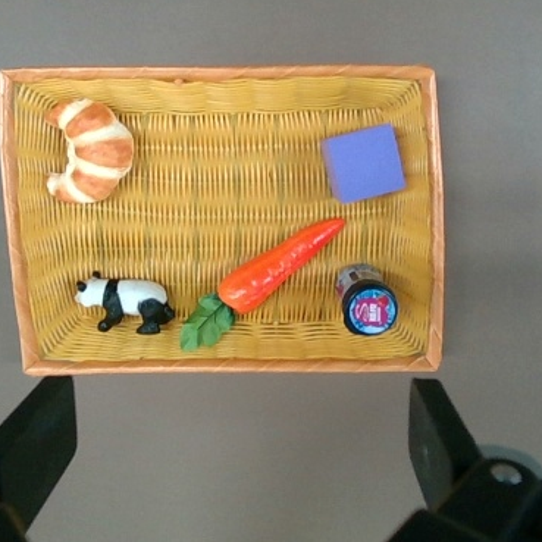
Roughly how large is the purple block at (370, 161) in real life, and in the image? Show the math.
True span ≈ 6.6 cm
Opposite edges: (327, 172), (399, 155)
Span in the image = √((399 - 327)² + (172 - 155)²) = 74 px
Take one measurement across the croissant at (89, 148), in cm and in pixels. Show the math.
True span ≈ 9.5 cm
Opposite edges: (88, 100), (91, 201)
Span in the image = √((91 - 88)² + (201 - 100)²) = 101 px
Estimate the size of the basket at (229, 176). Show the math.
True span ≈ 39.8 cm
Opposite edges: (6, 222), (443, 216)
Span in the image = √((443 - 6)² + (222 - 216)²) = 437 px
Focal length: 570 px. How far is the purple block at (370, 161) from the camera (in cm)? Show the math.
Distance from the camera = focal length · true span / span in the image = 570 · 6.6 / 74 = 50.8 cm
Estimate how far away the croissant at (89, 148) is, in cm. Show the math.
Distance from the camera = focal length · true span / span in the image = 570 · 9.5 / 101 = 53.6 cm
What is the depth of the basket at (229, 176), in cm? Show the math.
Distance from the camera = focal length · true span / span in the image = 570 · 39.8 / 437 = 51.9 cm
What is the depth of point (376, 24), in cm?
56.7
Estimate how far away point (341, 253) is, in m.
0.58
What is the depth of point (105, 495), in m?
0.61
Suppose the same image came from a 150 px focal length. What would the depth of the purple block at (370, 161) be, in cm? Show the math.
Distance from the camera = focal length · true span / span in the image = 150 · 6.6 / 74 = 13.4 cm
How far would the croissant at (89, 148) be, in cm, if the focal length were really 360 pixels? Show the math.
Distance from the camera = focal length · true span / span in the image = 360 · 9.5 / 101 = 33.9 cm
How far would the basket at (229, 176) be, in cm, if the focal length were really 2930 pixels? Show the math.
Distance from the camera = focal length · true span / span in the image = 2930 · 39.8 / 437 = 266.9 cm
